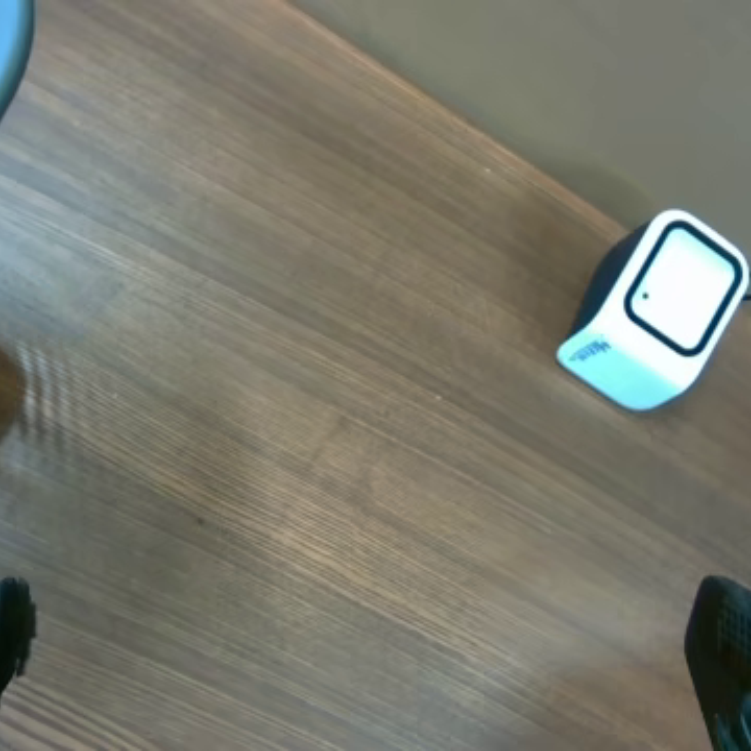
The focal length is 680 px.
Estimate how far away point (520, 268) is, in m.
0.539
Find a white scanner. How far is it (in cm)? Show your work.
Position in the image: (668, 288)
Edge pixels: (607, 395), (703, 224)
Size in the image = sqrt((703 - 607)**2 + (395 - 224)**2) = 196 px
Physical size ~ 14.1 cm
Distance = focal length * physical size / size in the image = 680 * 14.1 / 196 = 48.9 cm
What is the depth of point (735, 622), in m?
0.084
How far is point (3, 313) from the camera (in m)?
0.409
